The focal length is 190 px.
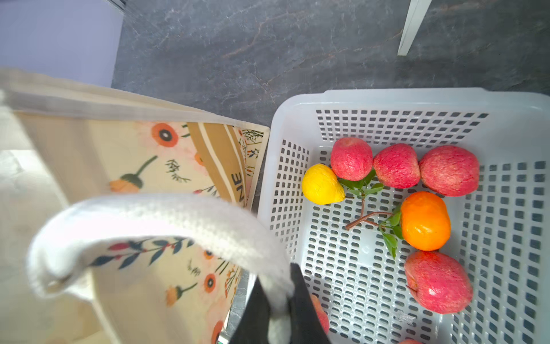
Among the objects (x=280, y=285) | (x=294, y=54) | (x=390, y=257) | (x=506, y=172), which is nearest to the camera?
(x=280, y=285)

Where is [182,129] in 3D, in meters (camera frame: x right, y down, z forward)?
(-0.097, -0.035, 0.196)

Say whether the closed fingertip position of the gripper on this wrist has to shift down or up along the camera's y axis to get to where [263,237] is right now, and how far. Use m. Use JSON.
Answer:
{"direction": "up", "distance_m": 0.023}

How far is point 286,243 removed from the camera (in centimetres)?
27.9

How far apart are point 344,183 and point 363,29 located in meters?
0.241

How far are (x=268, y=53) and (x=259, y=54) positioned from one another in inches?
0.80

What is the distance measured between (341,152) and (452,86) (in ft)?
0.600

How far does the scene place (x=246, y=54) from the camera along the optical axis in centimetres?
40.1

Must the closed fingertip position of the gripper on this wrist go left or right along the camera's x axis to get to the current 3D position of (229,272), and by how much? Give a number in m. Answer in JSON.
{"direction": "left", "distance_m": 0.057}

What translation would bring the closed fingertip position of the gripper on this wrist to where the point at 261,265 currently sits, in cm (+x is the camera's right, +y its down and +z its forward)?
(-0.5, -1.5, -2.2)

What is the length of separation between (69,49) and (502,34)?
0.933 meters

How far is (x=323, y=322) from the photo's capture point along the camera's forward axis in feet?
0.825

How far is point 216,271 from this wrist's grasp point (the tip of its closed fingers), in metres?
0.140

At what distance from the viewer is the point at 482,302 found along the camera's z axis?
199 millimetres

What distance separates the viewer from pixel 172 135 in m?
0.181

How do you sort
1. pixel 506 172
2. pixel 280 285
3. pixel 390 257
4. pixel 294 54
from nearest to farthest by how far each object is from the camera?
1. pixel 280 285
2. pixel 506 172
3. pixel 390 257
4. pixel 294 54

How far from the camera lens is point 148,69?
1.696 feet

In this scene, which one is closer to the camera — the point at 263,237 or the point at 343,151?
the point at 263,237

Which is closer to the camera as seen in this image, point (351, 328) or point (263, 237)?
point (263, 237)

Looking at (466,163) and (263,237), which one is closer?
(263,237)

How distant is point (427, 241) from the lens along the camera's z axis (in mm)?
212

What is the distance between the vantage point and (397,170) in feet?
0.751

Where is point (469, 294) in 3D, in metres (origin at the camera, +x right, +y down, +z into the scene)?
(0.196, 0.124, 0.197)

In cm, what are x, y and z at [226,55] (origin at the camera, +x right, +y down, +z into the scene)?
(-11.2, -22.5, 42.0)

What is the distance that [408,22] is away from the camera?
237 millimetres

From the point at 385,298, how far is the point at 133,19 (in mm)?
866

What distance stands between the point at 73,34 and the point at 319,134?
0.747m
